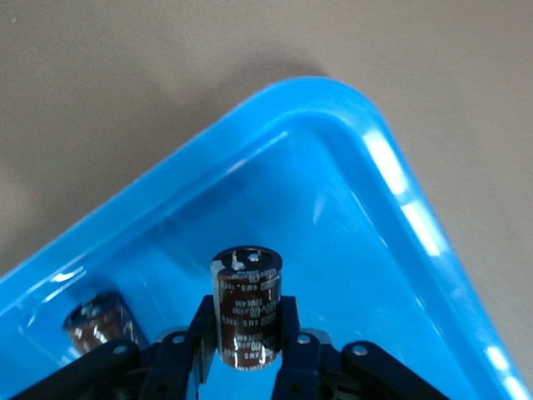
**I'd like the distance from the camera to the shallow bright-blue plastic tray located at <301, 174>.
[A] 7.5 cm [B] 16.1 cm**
B

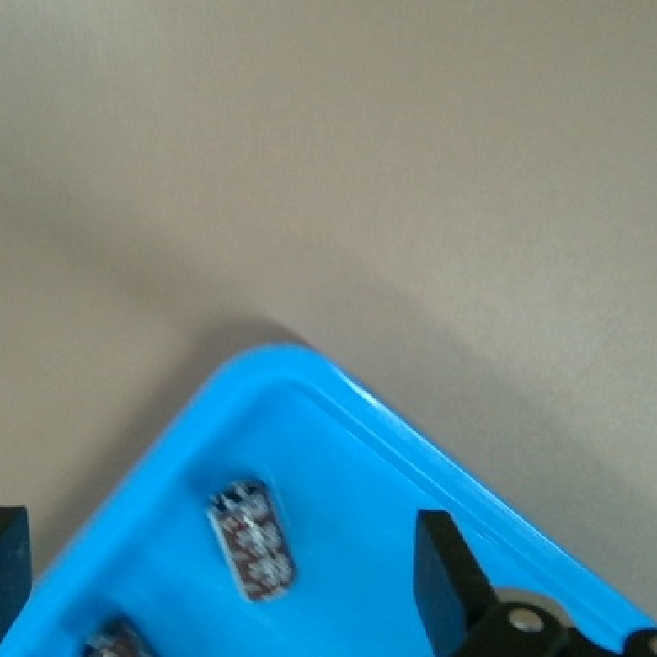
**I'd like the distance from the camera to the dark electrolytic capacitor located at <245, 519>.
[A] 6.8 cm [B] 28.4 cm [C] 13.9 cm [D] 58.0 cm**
B

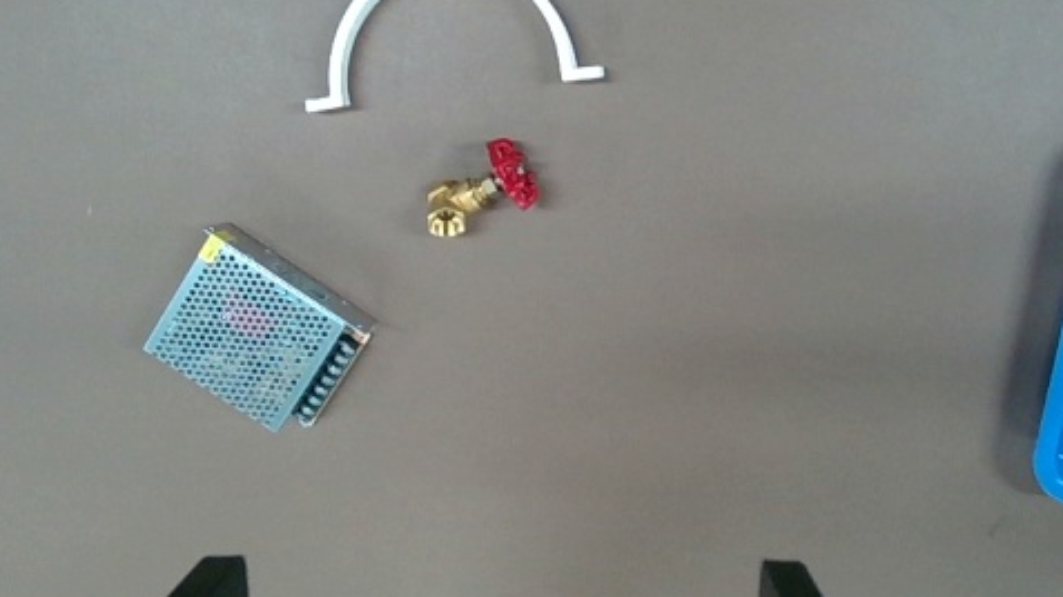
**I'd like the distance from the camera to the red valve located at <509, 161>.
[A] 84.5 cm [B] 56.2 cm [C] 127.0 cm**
B

